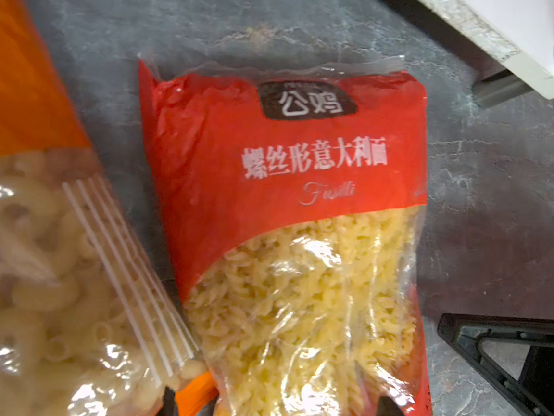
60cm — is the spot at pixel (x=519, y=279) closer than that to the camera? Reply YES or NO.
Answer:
YES
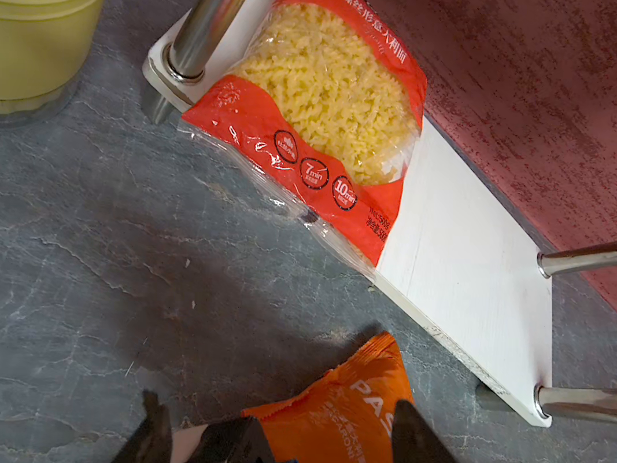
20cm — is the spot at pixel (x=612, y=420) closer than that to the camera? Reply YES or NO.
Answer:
NO
